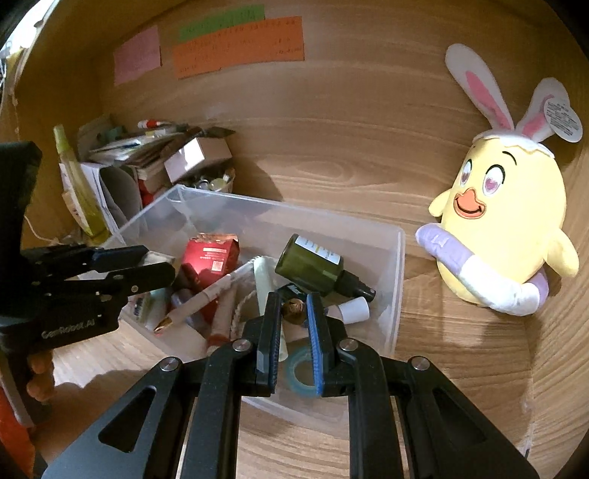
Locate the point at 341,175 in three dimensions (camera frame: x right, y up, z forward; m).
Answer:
(0.064, 0.087, 0.305)

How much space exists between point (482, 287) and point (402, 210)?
189 mm

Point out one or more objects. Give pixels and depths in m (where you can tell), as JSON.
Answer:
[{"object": "white pen", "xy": [208, 294], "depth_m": 0.180}, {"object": "dark green bottle", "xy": [314, 264], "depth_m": 0.200}, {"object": "red packet", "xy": [212, 260], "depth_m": 0.226}, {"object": "clear plastic bin", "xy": [398, 279]}, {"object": "blue tape roll", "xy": [301, 372], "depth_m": 0.153}, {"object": "white box", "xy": [198, 158], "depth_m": 0.269}]

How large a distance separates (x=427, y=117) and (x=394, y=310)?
23.1cm

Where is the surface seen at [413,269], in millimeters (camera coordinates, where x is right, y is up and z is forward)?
(138, -34, 244)

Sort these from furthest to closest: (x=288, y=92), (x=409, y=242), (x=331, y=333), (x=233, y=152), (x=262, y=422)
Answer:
(x=233, y=152) > (x=409, y=242) > (x=288, y=92) > (x=262, y=422) > (x=331, y=333)

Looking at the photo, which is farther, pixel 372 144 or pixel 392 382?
pixel 372 144

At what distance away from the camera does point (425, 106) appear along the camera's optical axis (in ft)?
0.688

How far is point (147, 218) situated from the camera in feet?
0.719

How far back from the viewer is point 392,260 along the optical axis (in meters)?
0.191

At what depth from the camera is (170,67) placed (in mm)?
258

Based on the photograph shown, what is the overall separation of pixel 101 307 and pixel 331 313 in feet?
0.540

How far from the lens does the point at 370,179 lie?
295mm

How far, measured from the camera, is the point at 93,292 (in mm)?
90

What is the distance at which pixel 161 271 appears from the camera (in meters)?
0.147

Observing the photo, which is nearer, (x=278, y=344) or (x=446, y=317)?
(x=278, y=344)

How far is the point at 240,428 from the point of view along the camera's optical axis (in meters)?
0.127

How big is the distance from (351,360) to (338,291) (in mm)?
138
